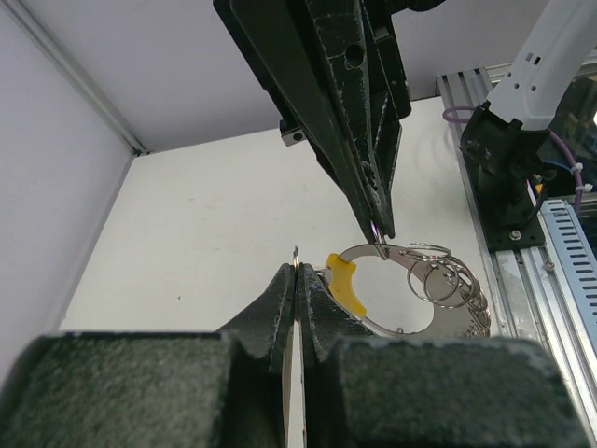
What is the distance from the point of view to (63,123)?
28.88 inches

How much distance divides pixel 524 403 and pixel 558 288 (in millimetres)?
514

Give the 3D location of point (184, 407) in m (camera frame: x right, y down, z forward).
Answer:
(-0.010, 0.015, 0.030)

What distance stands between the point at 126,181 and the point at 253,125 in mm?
318

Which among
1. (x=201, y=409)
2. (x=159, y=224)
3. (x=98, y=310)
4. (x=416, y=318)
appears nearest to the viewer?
(x=201, y=409)

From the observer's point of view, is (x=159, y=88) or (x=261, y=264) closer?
(x=261, y=264)

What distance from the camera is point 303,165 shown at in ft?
2.264

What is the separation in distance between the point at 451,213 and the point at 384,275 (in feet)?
0.460

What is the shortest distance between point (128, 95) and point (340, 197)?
1.779ft

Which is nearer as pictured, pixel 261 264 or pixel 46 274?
pixel 261 264

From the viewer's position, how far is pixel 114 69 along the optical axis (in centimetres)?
75.5

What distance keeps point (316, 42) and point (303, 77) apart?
1.5cm

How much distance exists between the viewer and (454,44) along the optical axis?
0.675 metres

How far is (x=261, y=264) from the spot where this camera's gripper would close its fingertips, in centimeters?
44.7

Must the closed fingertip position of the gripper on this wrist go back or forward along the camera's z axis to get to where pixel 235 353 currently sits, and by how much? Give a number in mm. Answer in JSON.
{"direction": "back", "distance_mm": 114}

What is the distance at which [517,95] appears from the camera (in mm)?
405

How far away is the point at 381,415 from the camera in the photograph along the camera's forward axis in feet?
0.098

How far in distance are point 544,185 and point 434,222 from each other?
0.147 m

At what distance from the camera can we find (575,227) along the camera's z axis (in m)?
0.478

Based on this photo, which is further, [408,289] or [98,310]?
[98,310]

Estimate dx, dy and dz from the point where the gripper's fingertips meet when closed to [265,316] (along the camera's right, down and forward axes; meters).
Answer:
(-0.008, 0.004, -0.059)

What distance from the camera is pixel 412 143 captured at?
2.108 ft

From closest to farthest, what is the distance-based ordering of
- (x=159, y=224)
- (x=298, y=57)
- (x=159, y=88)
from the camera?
(x=298, y=57)
(x=159, y=224)
(x=159, y=88)

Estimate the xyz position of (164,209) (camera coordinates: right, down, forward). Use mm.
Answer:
(-271, -37, 737)

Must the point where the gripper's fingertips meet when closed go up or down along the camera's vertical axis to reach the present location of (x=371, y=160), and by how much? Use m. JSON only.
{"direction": "up", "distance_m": 0.048}

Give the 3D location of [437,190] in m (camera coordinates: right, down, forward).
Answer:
(0.217, -0.058, 0.572)

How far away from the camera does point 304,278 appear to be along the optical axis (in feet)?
0.405
